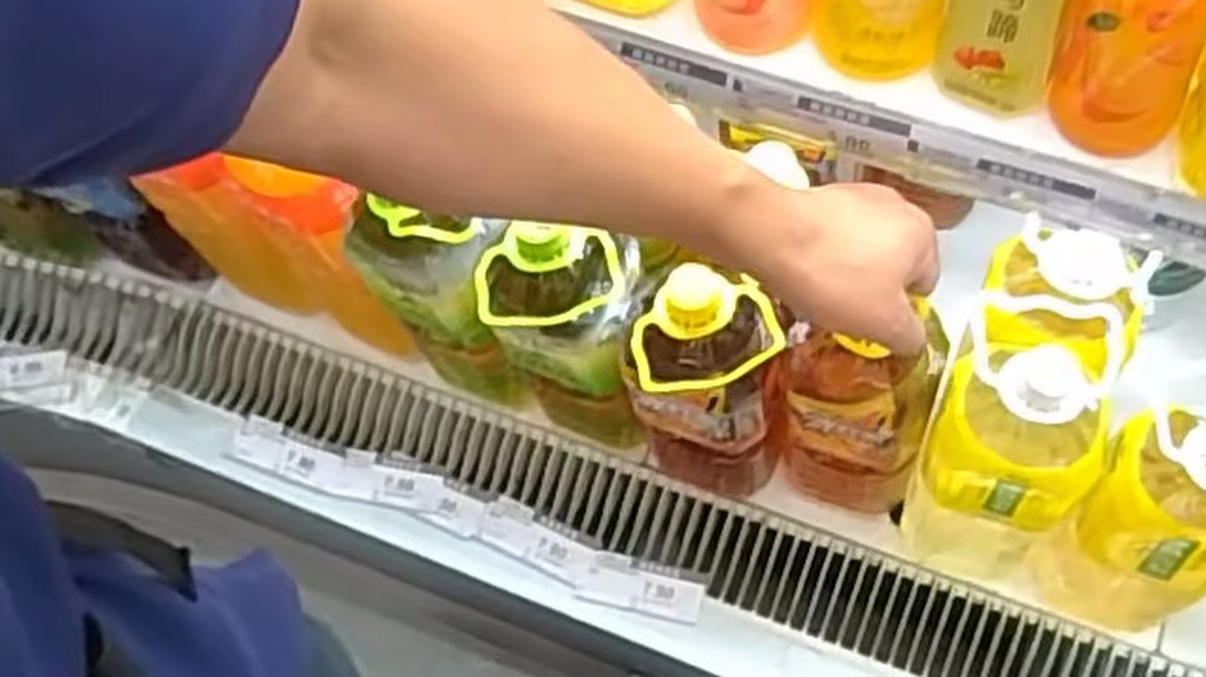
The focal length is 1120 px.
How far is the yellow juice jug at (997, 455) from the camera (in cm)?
78.2
